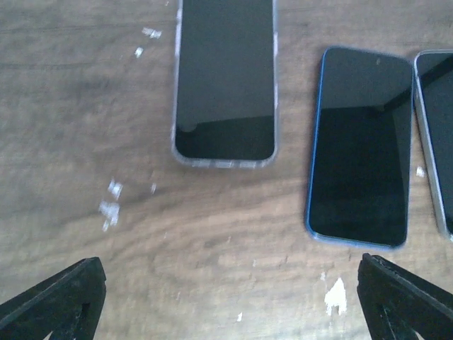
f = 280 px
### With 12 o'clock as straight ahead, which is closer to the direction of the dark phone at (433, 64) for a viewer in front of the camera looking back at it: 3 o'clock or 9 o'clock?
9 o'clock

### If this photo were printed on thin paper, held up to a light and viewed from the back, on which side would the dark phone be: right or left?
Left

